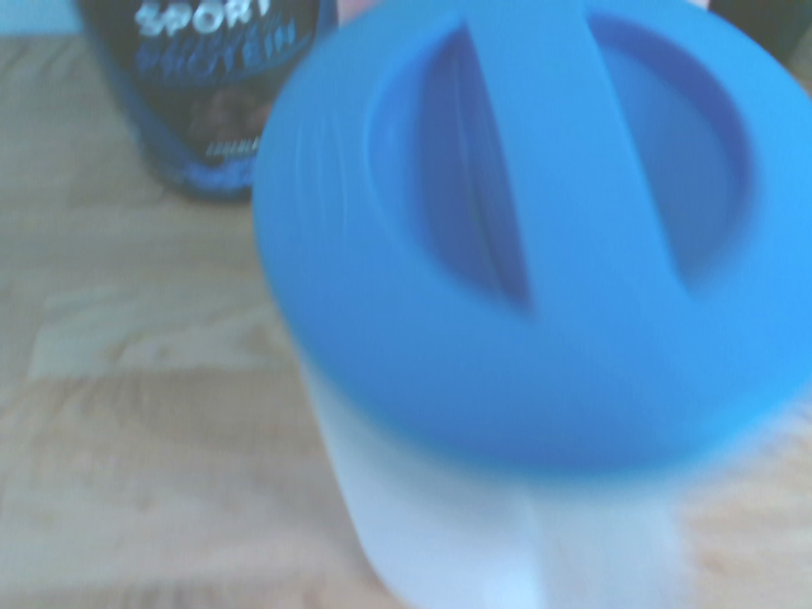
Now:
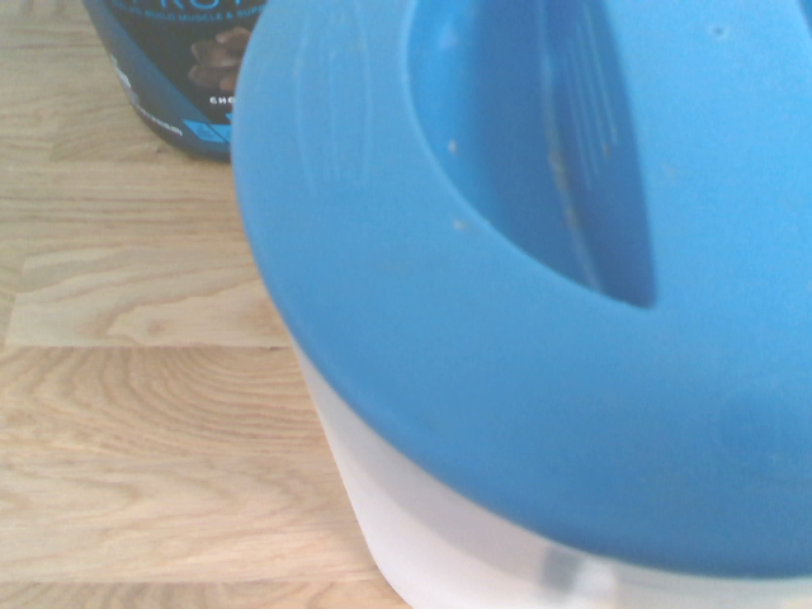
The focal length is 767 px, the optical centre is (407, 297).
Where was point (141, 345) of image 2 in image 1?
[150, 371]
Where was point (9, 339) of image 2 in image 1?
[31, 371]
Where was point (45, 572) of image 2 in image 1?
[67, 577]
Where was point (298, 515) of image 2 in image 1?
[293, 519]
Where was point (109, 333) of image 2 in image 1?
[121, 361]
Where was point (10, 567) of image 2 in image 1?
[36, 573]
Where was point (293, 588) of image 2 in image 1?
[290, 584]
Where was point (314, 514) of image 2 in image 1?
[307, 517]
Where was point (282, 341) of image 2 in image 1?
[274, 362]
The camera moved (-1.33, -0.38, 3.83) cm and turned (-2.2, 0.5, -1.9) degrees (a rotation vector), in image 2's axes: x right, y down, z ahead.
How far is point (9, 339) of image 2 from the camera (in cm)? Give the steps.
Match in image 1: (31, 371)
Lens distortion: small
With the camera's turn undone = (31, 371) rotated by (2.2, -0.5, 1.9) degrees = (22, 329)
Shift in x = 22 − 9 = 13 px
Pixels from centre = 22 − 407 = -385 px
Depth = (focal length × move right − pixels from centre × move ahead) / shift = (767 × (-1.33) − (-385) × 3.83) / 13 = (-1020.11 − (-1474.55)) / 13 = 454.44 / 13 = 35.0 cm
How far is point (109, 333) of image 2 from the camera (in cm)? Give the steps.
Match in image 1: (121, 361)
Lens distortion: small
With the camera's turn undone = (121, 361) rotated by (2.2, -0.5, 1.9) degrees = (113, 322)
Shift in y = 322 − 333 = -11 px
Pixels from centre = 322 − 297 = 25 px
Depth = (focal length × move down − pixels from centre × move ahead) / shift = (767 × (-0.38) − 25 × 3.83) / (-11) = (-291.46 − 95.75) / (-11) = -387.21 / (-11) = 35.2 cm
